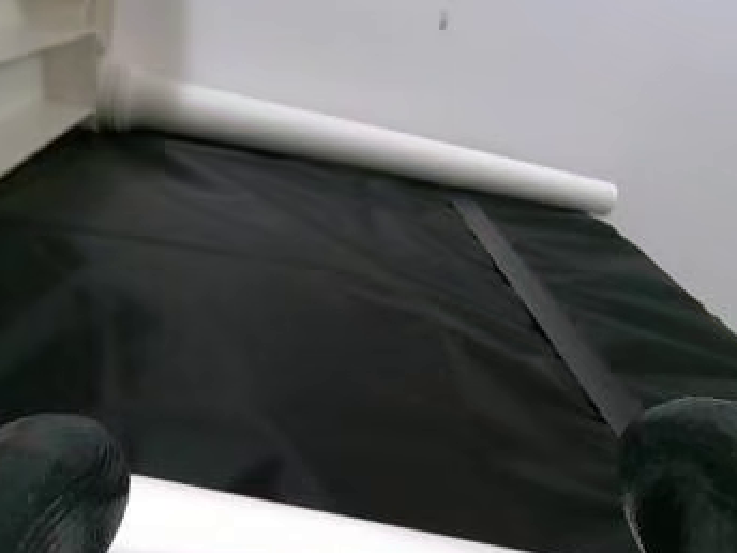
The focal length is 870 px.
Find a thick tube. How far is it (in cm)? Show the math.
Position in the image: (133, 99)
Opposite edges: (99, 93), (616, 196)
Apparent span = √((616 − 99)² + (196 − 93)²) = 527 px
Physical span ≈ 37.0 cm
Distance = focal length × physical span / apparent span = 870 × 37.0 / 527 = 61.1 cm
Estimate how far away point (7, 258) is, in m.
0.341
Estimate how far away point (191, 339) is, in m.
0.297
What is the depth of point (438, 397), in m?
0.292
